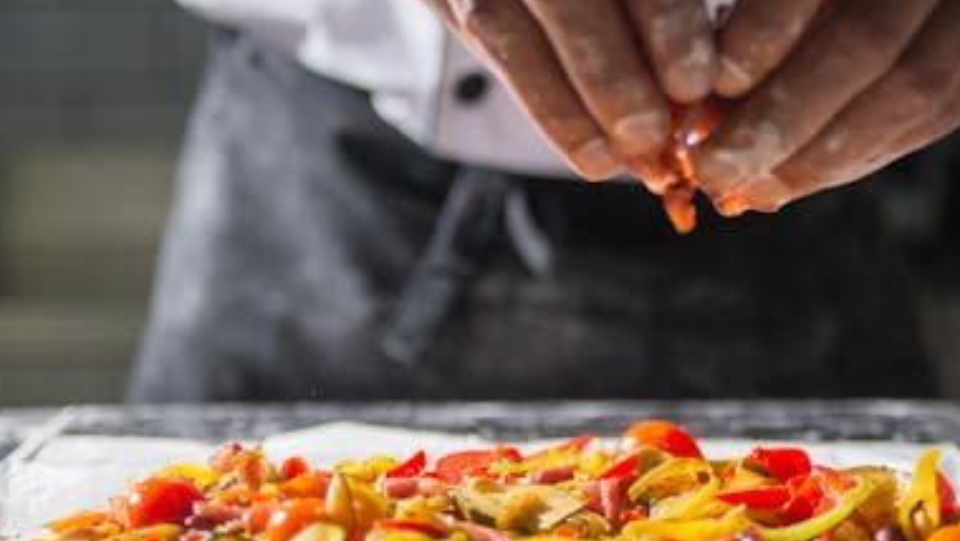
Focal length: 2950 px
1. What's the range from the camera to the gray apron? Use a full sentence.
Measured from the camera, the gray apron is 1.37 metres away.
